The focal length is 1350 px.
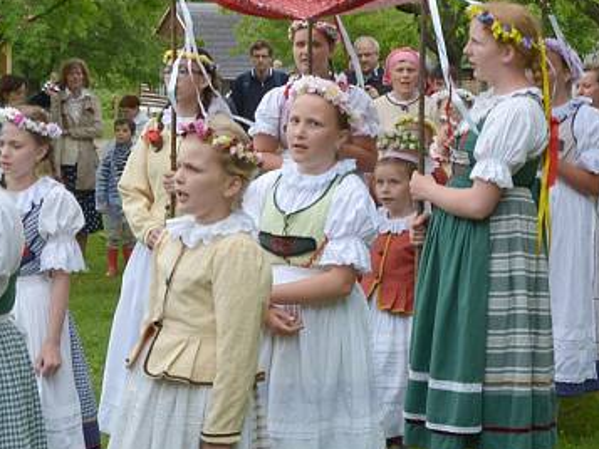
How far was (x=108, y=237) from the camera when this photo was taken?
40.7ft

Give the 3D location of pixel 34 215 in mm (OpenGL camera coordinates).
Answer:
(-1091, 38, -5540)

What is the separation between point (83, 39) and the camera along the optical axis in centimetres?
1438

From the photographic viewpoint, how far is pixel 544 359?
16.8 feet

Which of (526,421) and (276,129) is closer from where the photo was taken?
(526,421)

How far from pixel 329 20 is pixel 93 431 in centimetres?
303

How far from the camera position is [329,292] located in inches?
184

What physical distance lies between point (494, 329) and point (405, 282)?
885 mm

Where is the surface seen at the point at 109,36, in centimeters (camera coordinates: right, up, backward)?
(-215, 214, -1530)

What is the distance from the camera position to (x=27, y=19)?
10.9 metres

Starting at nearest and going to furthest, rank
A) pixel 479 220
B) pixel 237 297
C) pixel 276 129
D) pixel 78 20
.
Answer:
pixel 237 297
pixel 479 220
pixel 276 129
pixel 78 20

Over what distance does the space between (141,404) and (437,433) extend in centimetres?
155

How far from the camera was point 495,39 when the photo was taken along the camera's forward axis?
5033mm

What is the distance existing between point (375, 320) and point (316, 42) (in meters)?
2.01

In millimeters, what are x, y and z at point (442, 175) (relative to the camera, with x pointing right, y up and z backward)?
(621, 216, -5900)

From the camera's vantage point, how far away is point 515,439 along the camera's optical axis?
16.6 feet

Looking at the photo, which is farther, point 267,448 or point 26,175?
point 26,175

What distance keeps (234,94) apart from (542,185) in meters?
4.65

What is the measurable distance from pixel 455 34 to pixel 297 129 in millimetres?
13468

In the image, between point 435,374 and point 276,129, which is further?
point 276,129

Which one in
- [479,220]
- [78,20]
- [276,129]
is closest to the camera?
[479,220]

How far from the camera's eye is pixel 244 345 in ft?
12.4

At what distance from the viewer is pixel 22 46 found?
11.9m
